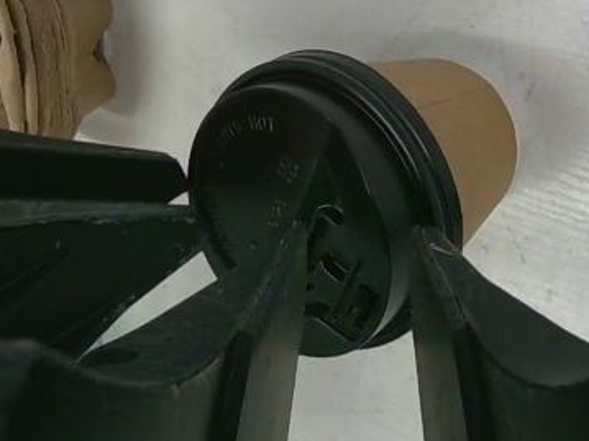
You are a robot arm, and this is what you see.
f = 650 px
Operator: Along the viewing direction, how far away is the spot at pixel <378, 279>? Measure in meters.
Robot: 0.167 meters
Operator: Along the viewing direction, how far away is the spot at pixel <461, 163>? Measure in meters.
Robot: 0.191 meters
Operator: Along the viewing direction, how far away is the spot at pixel <23, 323>? Measure in meters.
Robot: 0.167 meters
Operator: Along the viewing direction, how far away is the spot at pixel <243, 313>? Measure in meters.
Robot: 0.093 meters
Operator: Along the viewing direction, how far away is the spot at pixel <212, 141>? Measure in meters.
Robot: 0.190 meters
Operator: Along the viewing direction, how far away is the spot at pixel <196, 269>? Measure in meters.
Robot: 0.384 meters
Operator: How far is the spot at pixel <566, 97> from me, looking through this camera? Measure in meters.
Robot: 0.216 meters
